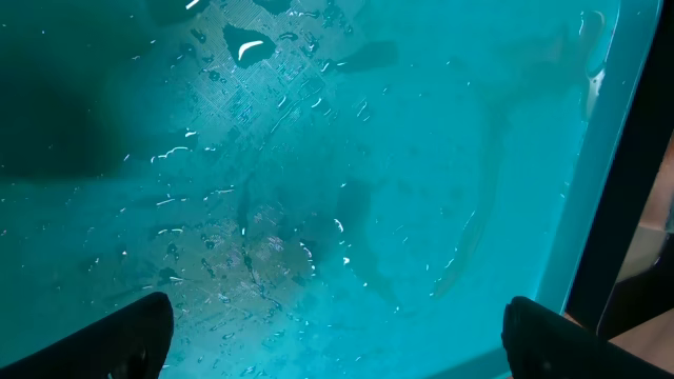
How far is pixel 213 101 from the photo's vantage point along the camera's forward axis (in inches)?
4.93

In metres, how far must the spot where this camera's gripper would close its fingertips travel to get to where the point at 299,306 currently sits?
0.09

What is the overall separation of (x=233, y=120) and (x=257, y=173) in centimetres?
2.3

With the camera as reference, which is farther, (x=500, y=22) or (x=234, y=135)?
(x=500, y=22)

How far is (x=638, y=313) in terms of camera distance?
0.30 metres

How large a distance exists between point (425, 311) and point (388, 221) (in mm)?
79

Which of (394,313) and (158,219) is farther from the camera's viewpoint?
(394,313)

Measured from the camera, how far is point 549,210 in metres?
0.24

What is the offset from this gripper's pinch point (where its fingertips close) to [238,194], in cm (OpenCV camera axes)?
(-4.0, -3.2, 4.5)

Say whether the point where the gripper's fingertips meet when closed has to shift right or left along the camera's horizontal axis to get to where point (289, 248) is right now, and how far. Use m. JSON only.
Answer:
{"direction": "left", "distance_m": 0.022}

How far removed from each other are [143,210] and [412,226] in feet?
0.43

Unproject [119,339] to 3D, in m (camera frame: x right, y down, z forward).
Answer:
(-0.047, 0.032, 0.072)

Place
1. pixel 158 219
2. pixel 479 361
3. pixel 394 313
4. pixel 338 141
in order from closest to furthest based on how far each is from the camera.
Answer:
pixel 158 219 → pixel 338 141 → pixel 394 313 → pixel 479 361

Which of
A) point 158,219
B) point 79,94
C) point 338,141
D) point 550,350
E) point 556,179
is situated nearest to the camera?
point 550,350

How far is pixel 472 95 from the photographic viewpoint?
0.581 feet

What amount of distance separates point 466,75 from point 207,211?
13.8 cm

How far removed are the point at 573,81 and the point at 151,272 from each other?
9.82 inches

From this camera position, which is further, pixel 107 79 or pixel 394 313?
pixel 394 313

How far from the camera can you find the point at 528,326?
0.08 m

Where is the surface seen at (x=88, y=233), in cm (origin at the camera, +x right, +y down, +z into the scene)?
(-8.9, 1.5, 12.2)

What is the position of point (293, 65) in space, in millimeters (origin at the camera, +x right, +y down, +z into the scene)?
(-18, -49, 133)

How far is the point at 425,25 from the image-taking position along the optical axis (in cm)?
15.3

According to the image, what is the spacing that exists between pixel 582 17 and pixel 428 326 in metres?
0.21

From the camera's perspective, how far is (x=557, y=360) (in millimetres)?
73

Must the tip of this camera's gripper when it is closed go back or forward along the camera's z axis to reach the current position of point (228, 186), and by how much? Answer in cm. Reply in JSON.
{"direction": "forward", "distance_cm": 4.3}

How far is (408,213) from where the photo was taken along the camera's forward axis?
18.5 cm

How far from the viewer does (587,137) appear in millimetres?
228
